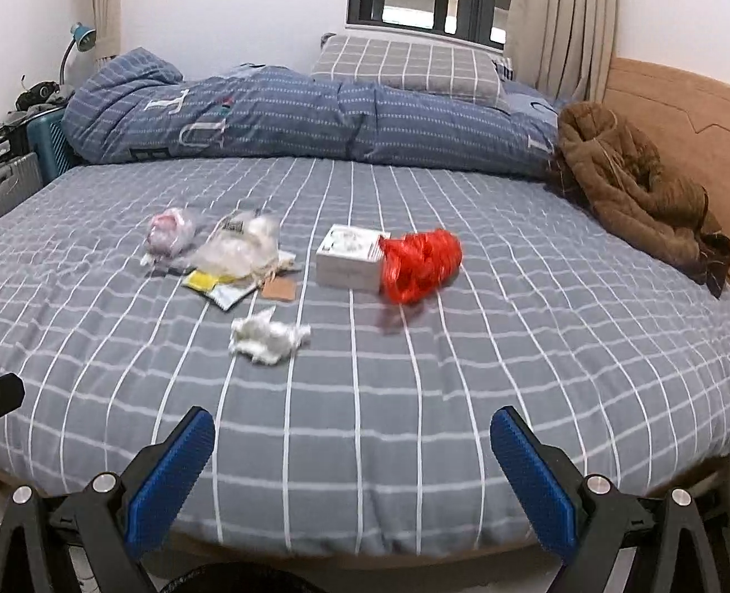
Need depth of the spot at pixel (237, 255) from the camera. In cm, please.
~34.9 cm
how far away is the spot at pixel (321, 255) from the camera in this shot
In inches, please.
~13.8 in
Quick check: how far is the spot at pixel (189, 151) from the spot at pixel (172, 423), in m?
~0.888 m
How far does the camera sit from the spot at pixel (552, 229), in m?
~0.596 m
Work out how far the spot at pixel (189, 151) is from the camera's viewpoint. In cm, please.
~83.3 cm
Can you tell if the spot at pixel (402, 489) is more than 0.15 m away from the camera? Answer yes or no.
Yes
